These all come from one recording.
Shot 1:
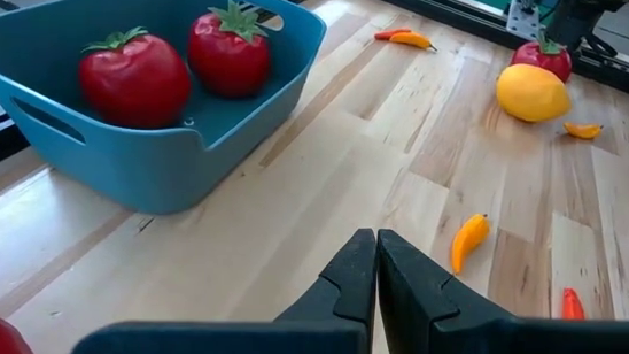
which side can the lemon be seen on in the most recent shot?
right
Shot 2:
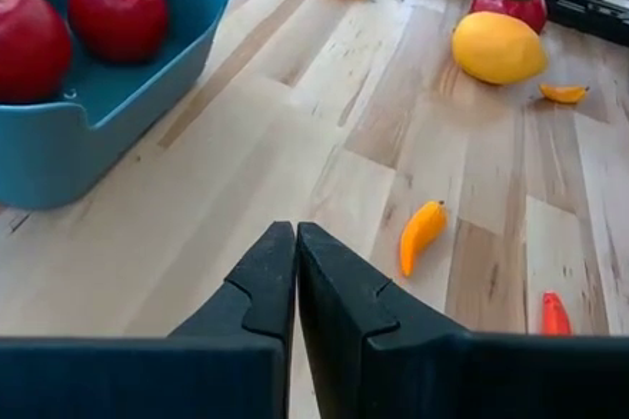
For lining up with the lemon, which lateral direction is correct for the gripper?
right
